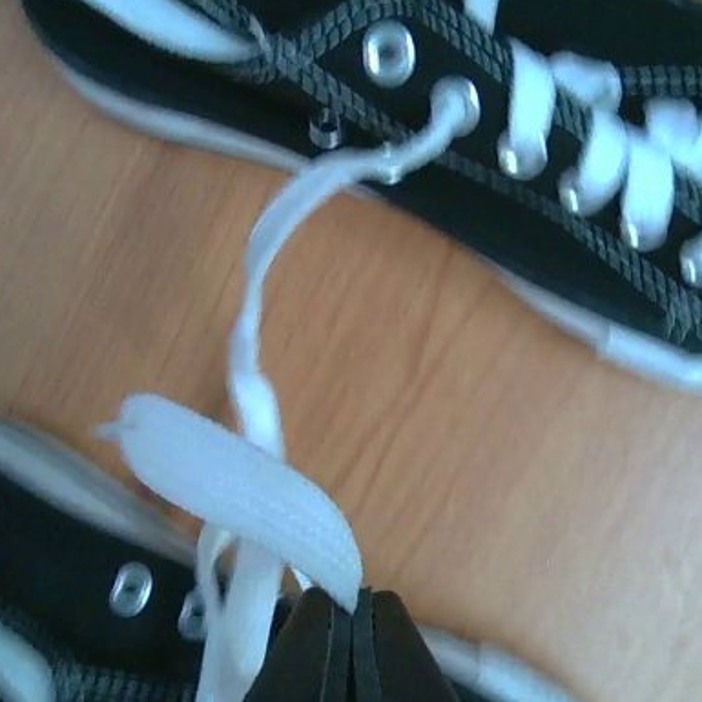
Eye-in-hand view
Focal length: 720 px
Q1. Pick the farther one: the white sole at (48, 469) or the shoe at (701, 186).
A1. white sole

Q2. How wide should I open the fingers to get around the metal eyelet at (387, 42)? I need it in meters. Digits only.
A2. 0.011

